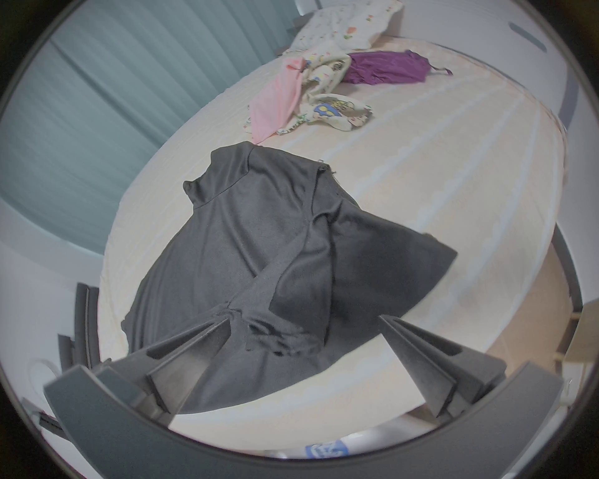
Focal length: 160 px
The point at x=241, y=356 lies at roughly 0.151 m from the camera.
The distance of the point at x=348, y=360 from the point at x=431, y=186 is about 0.209 m.
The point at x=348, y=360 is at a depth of 0.126 m.
